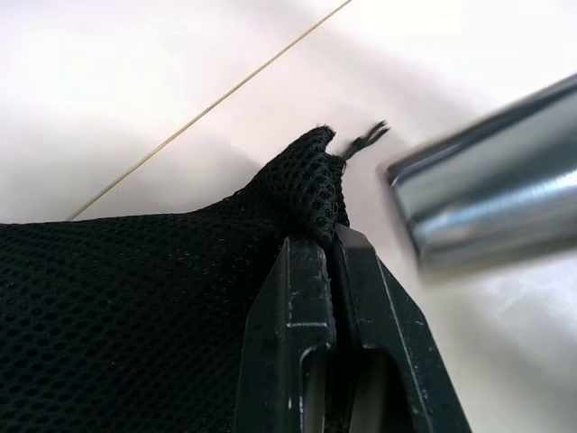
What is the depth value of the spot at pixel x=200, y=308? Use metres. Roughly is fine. It's 0.10 metres away.
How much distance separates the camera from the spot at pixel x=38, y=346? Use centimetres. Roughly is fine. Its depth is about 9 centimetres.
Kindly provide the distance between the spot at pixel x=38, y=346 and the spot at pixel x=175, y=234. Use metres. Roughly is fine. I'd say 0.05 metres.
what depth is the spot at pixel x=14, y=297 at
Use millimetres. The camera is 96 millimetres from the spot at pixel x=14, y=297.
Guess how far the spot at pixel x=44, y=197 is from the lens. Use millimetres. Roughly 145 millimetres from the viewpoint.
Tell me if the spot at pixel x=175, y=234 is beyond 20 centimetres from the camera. no
